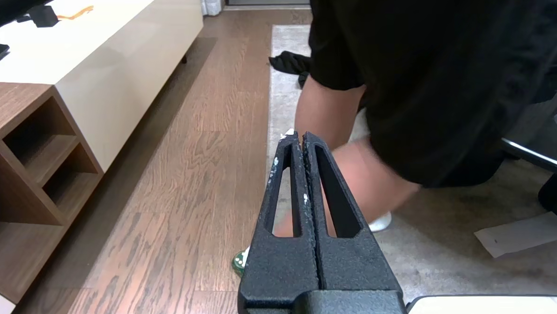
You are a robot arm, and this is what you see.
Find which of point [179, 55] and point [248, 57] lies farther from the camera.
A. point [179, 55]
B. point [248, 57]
B
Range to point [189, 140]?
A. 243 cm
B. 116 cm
B
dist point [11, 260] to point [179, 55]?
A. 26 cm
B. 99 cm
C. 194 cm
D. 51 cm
B
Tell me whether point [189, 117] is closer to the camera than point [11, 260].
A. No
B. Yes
A
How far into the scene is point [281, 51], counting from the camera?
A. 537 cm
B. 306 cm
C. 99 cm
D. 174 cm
D
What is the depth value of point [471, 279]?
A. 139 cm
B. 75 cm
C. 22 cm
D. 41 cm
B
